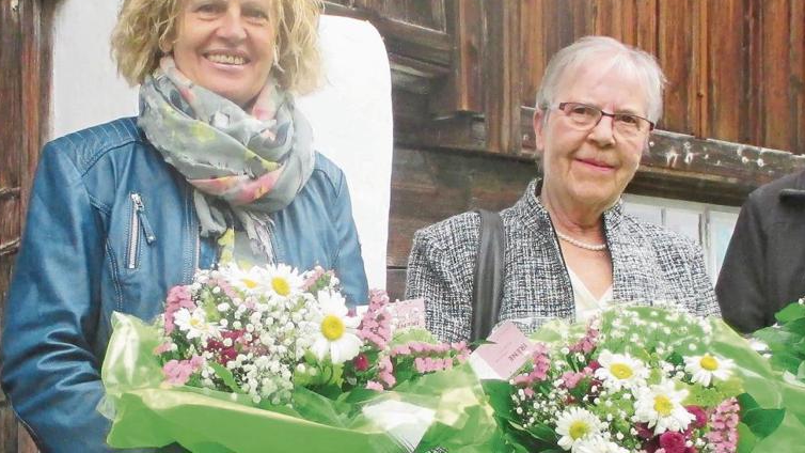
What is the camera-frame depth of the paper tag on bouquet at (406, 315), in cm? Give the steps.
Opposite edges: (389, 313), (425, 313)
True span across the view ≈ 6.0 cm
Span in the image = 425 - 389 = 36 px
Focal length ≈ 1490 px
Depth = focal length · true span / span in the image = 1490 · 6.0 / 36 = 248.3 cm
